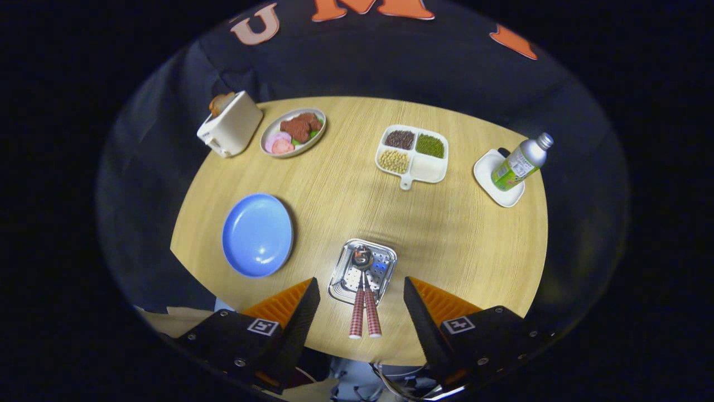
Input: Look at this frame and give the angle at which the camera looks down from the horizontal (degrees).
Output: 68
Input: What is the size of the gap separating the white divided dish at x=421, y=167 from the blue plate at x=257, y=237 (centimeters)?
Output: 21.8
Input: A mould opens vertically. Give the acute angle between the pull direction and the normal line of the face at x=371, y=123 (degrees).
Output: 0
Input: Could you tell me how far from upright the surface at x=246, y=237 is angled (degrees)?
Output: 86
